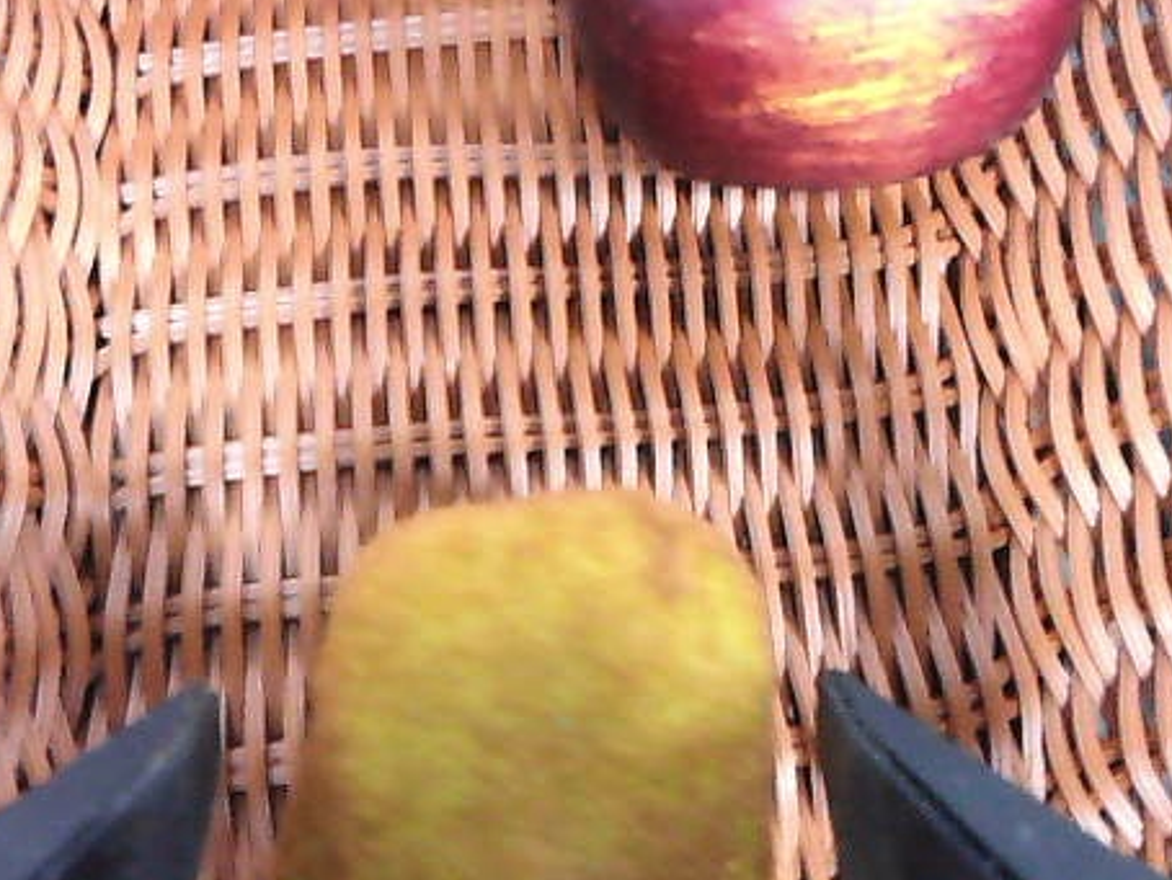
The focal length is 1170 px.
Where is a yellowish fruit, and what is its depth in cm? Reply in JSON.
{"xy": [533, 780], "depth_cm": 11.0}
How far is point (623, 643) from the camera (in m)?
0.113
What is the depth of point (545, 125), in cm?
18.6
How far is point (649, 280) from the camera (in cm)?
17.8
